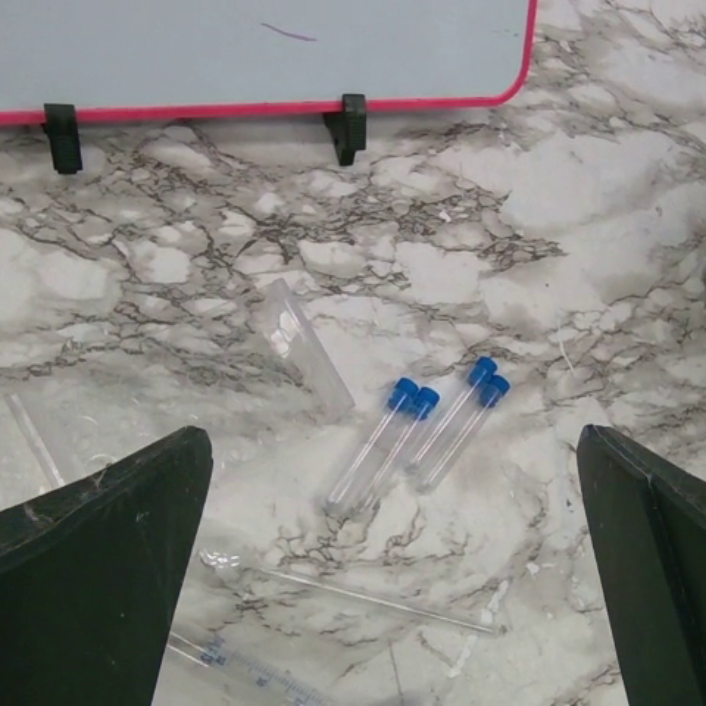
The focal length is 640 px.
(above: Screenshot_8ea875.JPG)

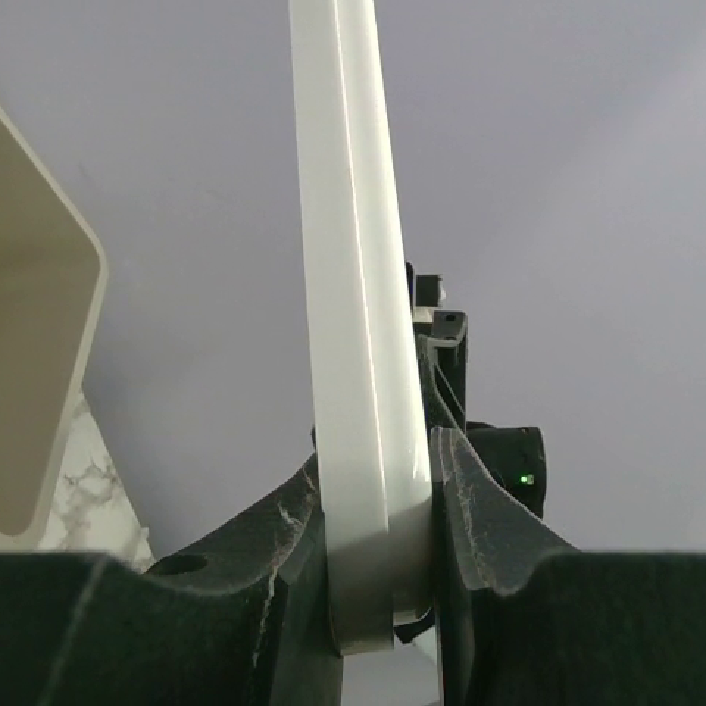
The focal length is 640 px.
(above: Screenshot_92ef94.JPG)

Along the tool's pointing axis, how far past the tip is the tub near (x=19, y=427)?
about 15.2cm
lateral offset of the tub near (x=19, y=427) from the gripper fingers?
left 25.7cm
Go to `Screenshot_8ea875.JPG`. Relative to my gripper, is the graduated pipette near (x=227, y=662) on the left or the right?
left
